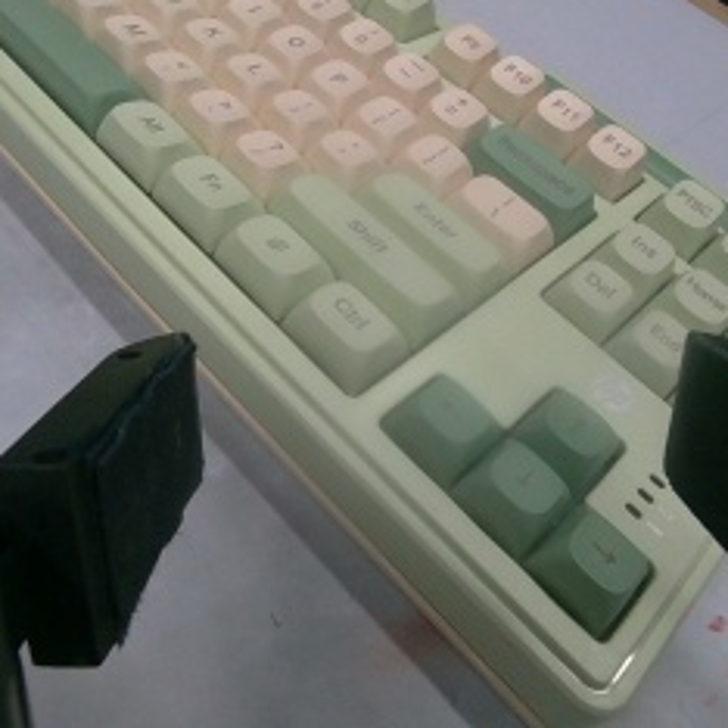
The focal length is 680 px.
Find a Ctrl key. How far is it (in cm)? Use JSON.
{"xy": [340, 328], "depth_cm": 13.9}
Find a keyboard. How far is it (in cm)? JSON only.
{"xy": [440, 266], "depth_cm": 15.8}
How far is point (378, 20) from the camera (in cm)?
21.7
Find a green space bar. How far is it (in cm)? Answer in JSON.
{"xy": [35, 35], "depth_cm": 17.3}
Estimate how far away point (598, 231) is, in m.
0.183
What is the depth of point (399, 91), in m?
0.191
